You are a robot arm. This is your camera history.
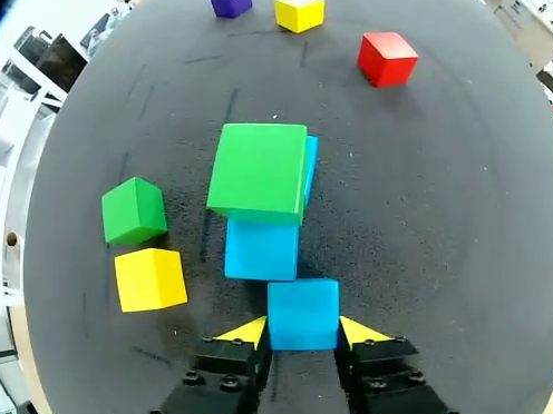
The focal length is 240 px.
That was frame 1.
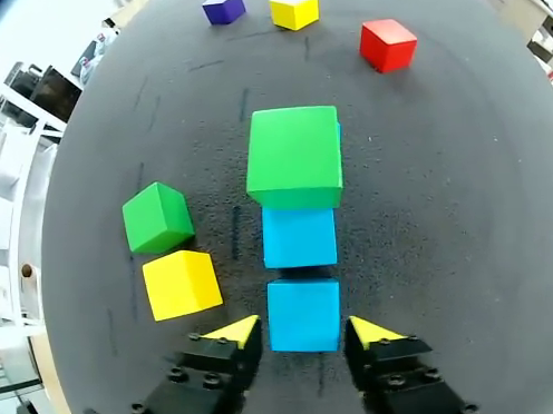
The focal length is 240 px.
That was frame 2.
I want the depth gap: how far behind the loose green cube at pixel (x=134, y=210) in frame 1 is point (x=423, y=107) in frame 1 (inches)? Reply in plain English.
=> The offset in depth of point (x=423, y=107) in frame 1 relative to the loose green cube at pixel (x=134, y=210) in frame 1 is 1.0 in.
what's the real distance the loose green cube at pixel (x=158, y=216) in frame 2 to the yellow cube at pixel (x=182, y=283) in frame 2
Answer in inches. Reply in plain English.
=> The distance separating the loose green cube at pixel (x=158, y=216) in frame 2 and the yellow cube at pixel (x=182, y=283) in frame 2 is roughly 1.5 in.
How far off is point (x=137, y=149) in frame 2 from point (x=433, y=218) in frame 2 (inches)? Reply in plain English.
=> A string stretched from point (x=433, y=218) in frame 2 to point (x=137, y=149) in frame 2 would measure 8.6 in.
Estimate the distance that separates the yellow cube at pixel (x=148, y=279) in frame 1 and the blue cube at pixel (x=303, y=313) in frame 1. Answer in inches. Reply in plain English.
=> distance from the yellow cube at pixel (x=148, y=279) in frame 1 to the blue cube at pixel (x=303, y=313) in frame 1 is roughly 3.0 in
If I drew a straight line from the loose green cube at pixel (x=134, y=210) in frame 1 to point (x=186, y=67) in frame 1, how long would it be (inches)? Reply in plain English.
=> A straight line from the loose green cube at pixel (x=134, y=210) in frame 1 to point (x=186, y=67) in frame 1 would be 5.5 in long.
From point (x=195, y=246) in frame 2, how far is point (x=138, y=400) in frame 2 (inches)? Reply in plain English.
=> Point (x=138, y=400) in frame 2 lies at a distance from point (x=195, y=246) in frame 2 of about 5.9 in.
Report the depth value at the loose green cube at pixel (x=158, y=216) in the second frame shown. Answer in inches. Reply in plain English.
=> The estimated depth of the loose green cube at pixel (x=158, y=216) in the second frame shown from the camera is 4.4 in.
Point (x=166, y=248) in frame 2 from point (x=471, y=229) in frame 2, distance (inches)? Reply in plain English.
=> From point (x=166, y=248) in frame 2 to point (x=471, y=229) in frame 2 it is 7.4 in.
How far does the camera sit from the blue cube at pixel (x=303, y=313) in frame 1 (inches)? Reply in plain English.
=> Along the camera's viewing axis, the blue cube at pixel (x=303, y=313) in frame 1 is 3.7 in out.
